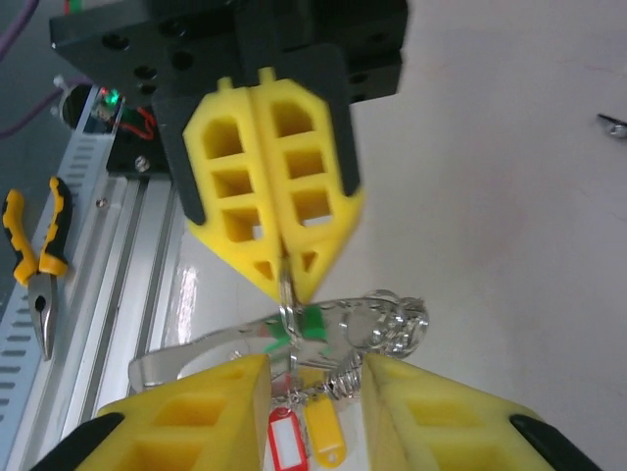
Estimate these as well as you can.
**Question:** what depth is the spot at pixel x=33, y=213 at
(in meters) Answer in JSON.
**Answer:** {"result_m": 0.341}

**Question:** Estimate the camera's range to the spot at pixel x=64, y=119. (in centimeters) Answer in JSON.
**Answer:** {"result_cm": 39.3}

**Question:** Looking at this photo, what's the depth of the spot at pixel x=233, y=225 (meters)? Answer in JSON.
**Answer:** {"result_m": 0.113}

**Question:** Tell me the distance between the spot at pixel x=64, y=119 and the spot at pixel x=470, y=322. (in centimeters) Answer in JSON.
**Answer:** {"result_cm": 43.4}

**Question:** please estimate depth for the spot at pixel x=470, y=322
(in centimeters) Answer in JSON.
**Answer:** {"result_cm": 30.3}

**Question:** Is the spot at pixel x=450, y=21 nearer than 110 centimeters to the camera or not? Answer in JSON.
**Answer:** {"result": true}

